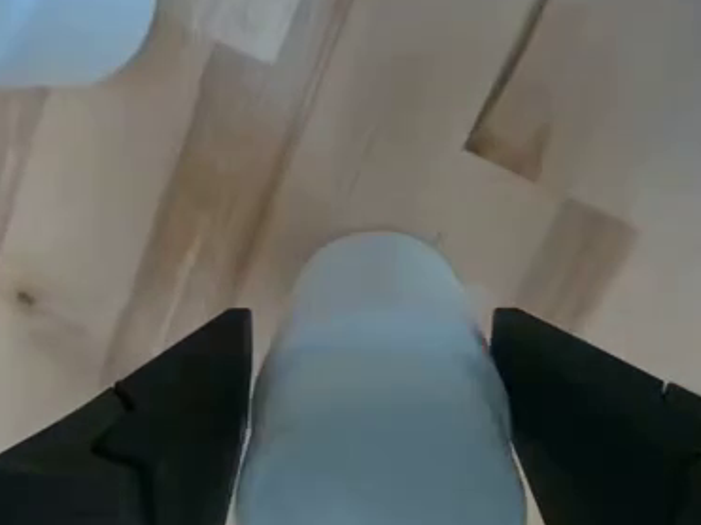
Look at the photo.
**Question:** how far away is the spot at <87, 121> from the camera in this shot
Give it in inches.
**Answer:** In camera coordinates, the spot at <87, 121> has a depth of 5.2in.

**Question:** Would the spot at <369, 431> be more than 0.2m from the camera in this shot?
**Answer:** Nope

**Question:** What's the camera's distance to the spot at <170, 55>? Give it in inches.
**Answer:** The depth of the spot at <170, 55> is 5.0in.

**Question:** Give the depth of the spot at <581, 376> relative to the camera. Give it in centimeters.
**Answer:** From the viewpoint of this photo, the spot at <581, 376> is 8.0cm away.

